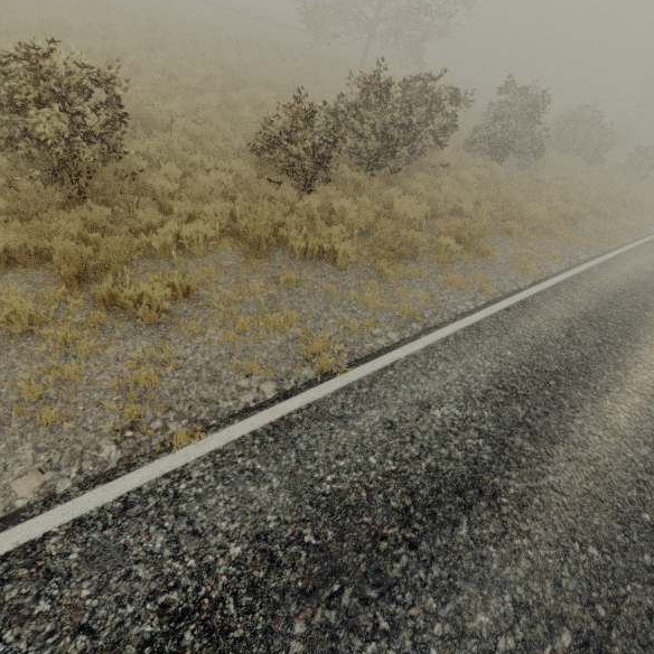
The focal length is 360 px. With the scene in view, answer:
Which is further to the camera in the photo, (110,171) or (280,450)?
(110,171)

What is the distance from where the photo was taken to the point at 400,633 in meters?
2.80

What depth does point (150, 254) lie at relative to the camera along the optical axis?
600 centimetres

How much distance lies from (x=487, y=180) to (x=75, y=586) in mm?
16696

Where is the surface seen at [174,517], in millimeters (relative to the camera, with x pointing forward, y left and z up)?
(3090, 1291, -1620)

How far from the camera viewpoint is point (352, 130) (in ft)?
34.5

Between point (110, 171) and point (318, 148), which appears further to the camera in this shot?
point (318, 148)

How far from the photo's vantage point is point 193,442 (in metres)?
3.60

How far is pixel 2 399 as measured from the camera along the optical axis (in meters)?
3.67

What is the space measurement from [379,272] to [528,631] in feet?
18.4

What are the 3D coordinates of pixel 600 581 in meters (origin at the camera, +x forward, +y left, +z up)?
(3.45, -2.71, -2.52)

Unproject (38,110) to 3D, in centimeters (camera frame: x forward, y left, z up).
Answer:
(554, 432, 326)

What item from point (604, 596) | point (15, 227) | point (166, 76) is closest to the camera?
point (604, 596)

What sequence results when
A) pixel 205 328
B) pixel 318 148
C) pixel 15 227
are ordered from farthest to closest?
1. pixel 318 148
2. pixel 15 227
3. pixel 205 328

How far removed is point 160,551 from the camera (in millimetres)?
2887

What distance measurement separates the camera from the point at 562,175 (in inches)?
761

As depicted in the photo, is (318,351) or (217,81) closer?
(318,351)

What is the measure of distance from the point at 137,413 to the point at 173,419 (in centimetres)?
36

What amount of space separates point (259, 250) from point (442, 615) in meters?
5.59

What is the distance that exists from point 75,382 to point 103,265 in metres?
2.03

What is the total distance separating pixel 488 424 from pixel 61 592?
4.54 metres

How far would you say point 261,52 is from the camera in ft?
71.3

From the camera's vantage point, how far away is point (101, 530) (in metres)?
2.92
